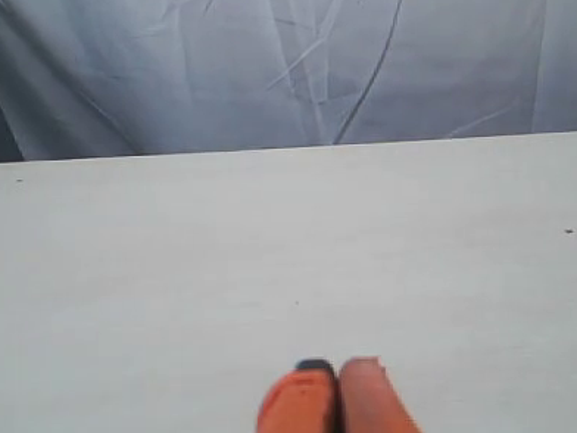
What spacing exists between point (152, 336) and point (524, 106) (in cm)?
57.1

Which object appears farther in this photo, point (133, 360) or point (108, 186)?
point (108, 186)

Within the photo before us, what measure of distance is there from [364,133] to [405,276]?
38.8 cm

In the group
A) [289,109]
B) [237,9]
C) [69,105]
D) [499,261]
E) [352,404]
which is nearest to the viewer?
[352,404]

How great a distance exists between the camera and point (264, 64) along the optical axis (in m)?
0.814

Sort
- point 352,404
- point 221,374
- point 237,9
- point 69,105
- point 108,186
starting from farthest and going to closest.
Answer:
point 69,105 → point 237,9 → point 108,186 → point 221,374 → point 352,404

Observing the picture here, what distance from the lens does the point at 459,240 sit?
0.538 m

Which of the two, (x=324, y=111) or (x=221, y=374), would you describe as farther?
(x=324, y=111)

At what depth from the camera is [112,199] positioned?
618 mm

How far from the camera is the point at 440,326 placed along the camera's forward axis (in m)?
0.446

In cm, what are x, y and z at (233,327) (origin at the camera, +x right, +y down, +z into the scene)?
(-3.4, 6.9, 45.5)

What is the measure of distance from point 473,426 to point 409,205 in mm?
249

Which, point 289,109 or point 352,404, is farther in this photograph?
point 289,109

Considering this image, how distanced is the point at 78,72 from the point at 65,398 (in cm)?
54.1

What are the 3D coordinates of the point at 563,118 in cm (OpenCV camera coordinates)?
(32.9, -11.7, 85.3)

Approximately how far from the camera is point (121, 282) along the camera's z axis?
0.506 meters

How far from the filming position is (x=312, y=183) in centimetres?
63.4

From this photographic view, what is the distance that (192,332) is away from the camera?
17.81 inches

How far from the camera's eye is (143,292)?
1.620ft

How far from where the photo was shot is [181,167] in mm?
674

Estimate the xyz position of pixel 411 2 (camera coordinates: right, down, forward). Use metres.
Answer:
(0.133, -0.231, 0.777)

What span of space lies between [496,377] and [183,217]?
28.7cm

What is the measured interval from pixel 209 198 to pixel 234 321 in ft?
0.585
